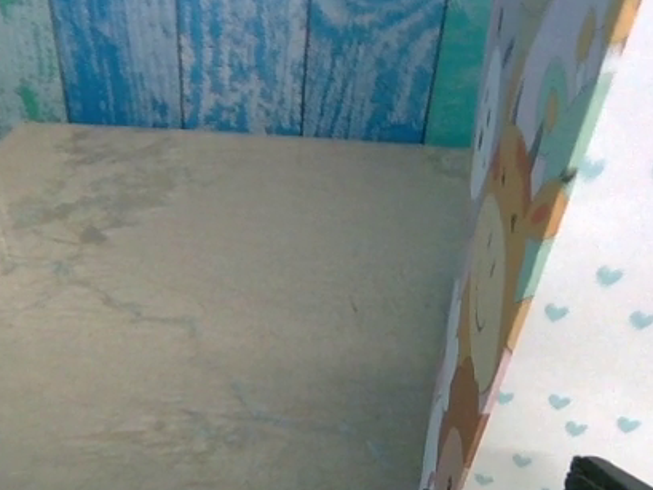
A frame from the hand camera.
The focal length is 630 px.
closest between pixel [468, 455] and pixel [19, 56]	Pixel [468, 455].
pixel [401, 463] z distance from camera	9.5 in.
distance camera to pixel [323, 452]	9.6 in.
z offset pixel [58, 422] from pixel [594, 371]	5.4 in.
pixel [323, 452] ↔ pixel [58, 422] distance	4.3 in.
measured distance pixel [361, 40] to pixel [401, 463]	12.6 in.
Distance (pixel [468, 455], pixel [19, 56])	18.6 in.
